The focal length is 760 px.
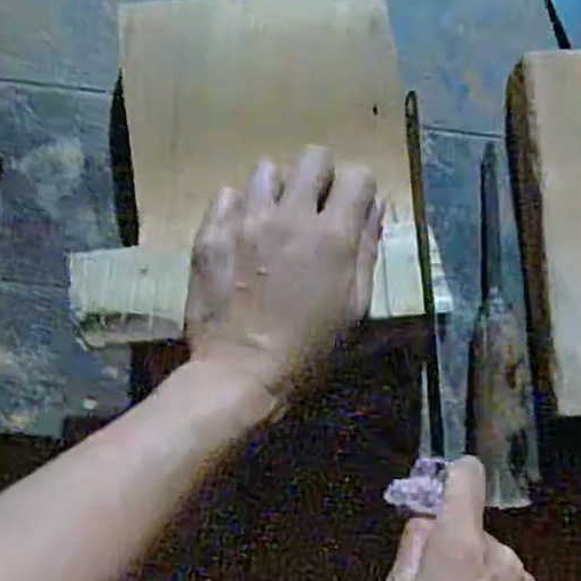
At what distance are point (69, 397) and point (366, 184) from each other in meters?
0.223

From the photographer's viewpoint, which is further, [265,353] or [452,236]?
[452,236]

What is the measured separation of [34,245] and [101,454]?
0.209 metres

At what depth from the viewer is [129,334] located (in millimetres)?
398

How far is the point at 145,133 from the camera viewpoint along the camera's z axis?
1.441 feet

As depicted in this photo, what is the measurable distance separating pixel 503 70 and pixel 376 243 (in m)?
0.182

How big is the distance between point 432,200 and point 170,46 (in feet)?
0.606

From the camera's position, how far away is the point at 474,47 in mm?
499

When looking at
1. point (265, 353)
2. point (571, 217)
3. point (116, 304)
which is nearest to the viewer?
point (265, 353)

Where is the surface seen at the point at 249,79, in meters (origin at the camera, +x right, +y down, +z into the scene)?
(-0.024, -0.123, 0.446)

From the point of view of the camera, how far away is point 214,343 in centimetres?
36.7

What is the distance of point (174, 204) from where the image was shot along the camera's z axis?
439mm

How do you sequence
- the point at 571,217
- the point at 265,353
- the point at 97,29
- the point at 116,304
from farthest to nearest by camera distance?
1. the point at 97,29
2. the point at 571,217
3. the point at 116,304
4. the point at 265,353

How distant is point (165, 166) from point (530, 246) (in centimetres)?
23.0

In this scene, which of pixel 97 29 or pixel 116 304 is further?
pixel 97 29

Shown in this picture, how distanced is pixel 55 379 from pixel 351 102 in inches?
9.59

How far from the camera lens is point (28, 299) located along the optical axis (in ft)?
1.534

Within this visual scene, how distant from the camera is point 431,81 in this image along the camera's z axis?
1.616 ft

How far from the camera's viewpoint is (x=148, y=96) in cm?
43.9

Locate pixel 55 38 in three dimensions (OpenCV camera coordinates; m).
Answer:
(-0.150, -0.161, 0.490)

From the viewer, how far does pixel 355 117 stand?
45.1cm

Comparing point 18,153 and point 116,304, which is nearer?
point 116,304

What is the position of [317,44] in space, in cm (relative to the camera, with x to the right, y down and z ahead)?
(1.6, -14.5, 44.8)
